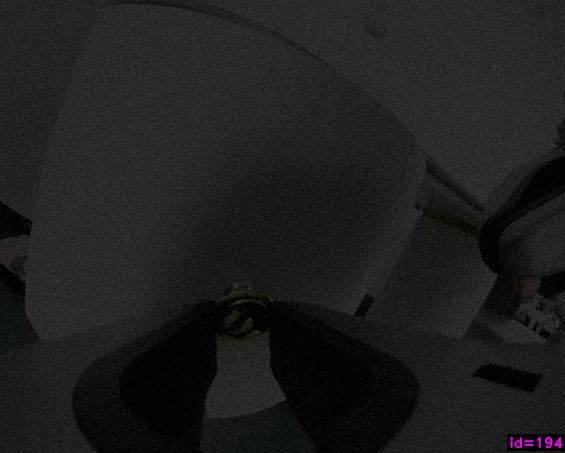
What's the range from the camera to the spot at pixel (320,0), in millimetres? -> 666 millimeters
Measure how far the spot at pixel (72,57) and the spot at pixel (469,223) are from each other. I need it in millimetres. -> 1335 millimeters
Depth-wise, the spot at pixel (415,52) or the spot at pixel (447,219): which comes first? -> the spot at pixel (447,219)
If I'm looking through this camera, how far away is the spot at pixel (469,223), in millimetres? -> 567 millimeters
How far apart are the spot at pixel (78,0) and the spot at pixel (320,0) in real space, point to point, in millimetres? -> 918 millimeters
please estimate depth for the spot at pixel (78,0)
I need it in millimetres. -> 443 millimeters
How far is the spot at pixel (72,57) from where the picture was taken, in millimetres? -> 518 millimeters
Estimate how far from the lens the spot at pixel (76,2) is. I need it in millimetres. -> 443 millimeters
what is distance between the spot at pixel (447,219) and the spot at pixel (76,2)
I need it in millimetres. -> 1420 millimeters
